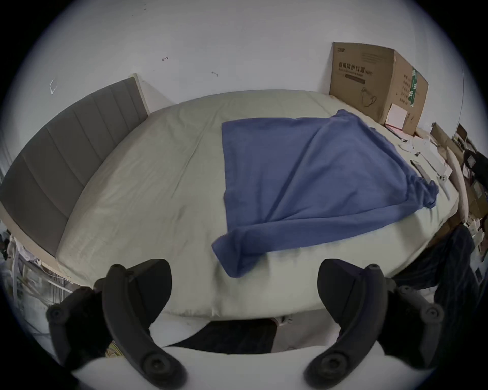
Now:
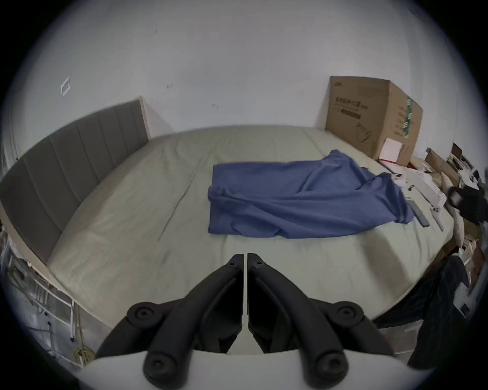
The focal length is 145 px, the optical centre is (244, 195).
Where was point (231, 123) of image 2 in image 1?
[232, 89]
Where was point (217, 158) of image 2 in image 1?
[224, 118]
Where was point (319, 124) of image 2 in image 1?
[323, 89]
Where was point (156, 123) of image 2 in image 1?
[154, 98]
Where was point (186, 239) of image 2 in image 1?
[201, 191]
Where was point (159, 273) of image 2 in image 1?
[176, 230]
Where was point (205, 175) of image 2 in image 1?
[213, 134]
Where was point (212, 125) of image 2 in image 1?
[212, 93]
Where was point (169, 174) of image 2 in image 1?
[176, 138]
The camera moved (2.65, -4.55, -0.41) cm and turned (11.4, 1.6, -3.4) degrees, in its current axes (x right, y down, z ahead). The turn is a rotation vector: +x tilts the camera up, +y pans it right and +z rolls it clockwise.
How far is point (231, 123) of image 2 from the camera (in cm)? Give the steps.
Same point in image 1: (232, 89)
Lens distortion: too large to triangulate
Depth ≈ 102.5 cm
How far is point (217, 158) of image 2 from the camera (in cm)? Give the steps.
Same point in image 1: (224, 118)
Lens distortion: too large to triangulate
Depth ≈ 53.9 cm
